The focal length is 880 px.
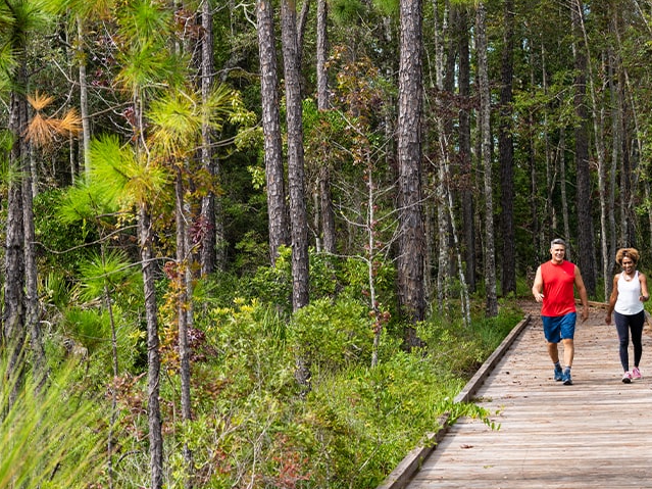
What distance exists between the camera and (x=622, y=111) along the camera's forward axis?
32093mm

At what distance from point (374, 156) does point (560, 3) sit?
12.3m

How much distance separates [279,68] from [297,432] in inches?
953

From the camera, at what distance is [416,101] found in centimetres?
1291

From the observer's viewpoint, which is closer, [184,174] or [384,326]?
[184,174]

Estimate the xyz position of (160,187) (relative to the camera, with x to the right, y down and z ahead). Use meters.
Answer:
(-0.99, -0.34, 5.28)

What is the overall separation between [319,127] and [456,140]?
17131 mm

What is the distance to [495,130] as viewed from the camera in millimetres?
34977

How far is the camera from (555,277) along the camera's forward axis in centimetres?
1078

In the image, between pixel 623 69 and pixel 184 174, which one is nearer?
pixel 184 174

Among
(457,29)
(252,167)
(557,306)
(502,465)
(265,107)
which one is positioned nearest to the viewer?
(502,465)

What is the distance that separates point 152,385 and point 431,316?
13966 mm

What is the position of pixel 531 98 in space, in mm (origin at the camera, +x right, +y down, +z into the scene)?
(6470, -4606, 28018)

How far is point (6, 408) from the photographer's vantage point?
632cm

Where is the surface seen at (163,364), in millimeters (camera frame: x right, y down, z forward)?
(-1172, 870, 6363)

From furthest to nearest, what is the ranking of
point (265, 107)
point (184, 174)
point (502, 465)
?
point (265, 107) > point (502, 465) > point (184, 174)

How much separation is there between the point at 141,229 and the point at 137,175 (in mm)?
464

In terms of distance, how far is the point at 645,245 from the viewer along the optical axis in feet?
143

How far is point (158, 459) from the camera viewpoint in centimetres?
508

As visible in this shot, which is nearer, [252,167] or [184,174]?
[184,174]

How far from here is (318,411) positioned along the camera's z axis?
6.46m

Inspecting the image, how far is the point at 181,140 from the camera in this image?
552 centimetres

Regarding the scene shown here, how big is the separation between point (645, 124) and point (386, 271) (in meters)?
20.1
